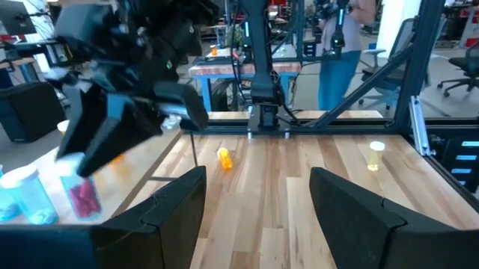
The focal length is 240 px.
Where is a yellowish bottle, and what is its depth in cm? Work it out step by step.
Location: (376, 146)
Edges: (374, 171), (378, 141)
Size in the image = sqrt((378 - 374)^2 + (171 - 141)^2) = 30 px
Actual size ≈ 6.9 cm
Distance = focal length * actual size / size in the image = 240 * 6.9 / 30 = 55.2 cm
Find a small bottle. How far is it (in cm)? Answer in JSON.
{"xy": [223, 153], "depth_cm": 60.2}
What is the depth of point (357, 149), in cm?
62.1
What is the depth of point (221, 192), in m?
0.505
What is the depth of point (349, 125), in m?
0.704
